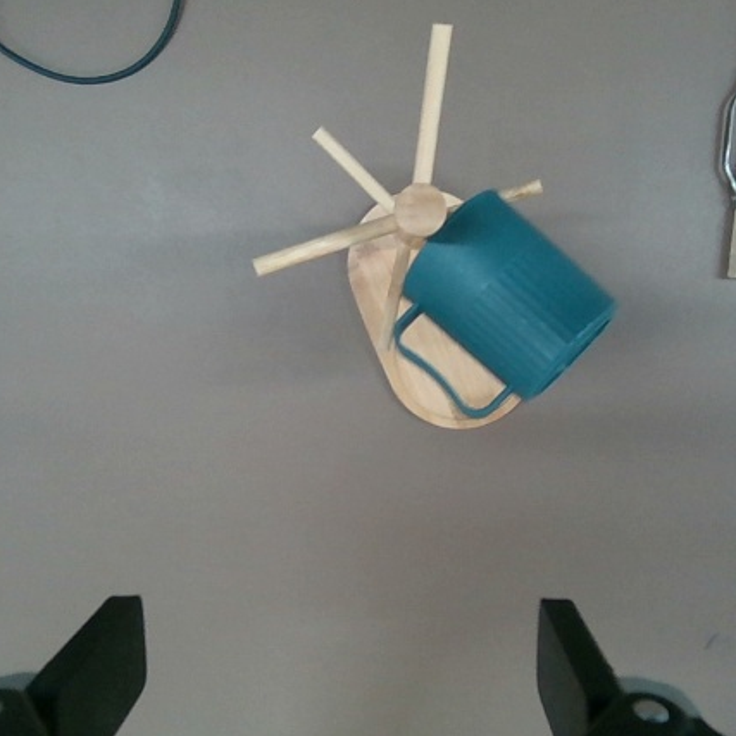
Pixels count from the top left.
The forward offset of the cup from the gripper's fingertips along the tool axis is nineteen centimetres.
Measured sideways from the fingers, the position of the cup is seven centimetres right.
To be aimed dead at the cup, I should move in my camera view up.
